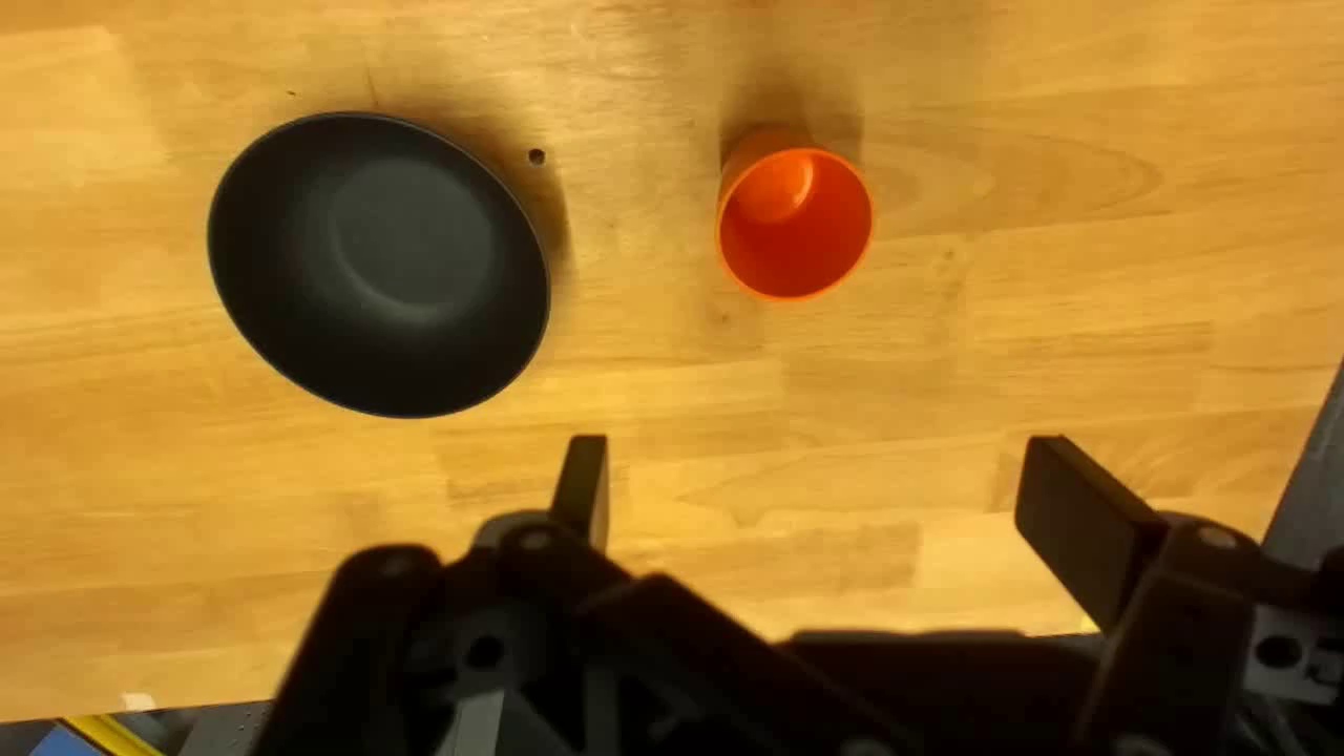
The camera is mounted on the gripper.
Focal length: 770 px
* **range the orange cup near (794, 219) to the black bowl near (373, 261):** 250 mm
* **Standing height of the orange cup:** 81 mm
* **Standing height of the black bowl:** 58 mm
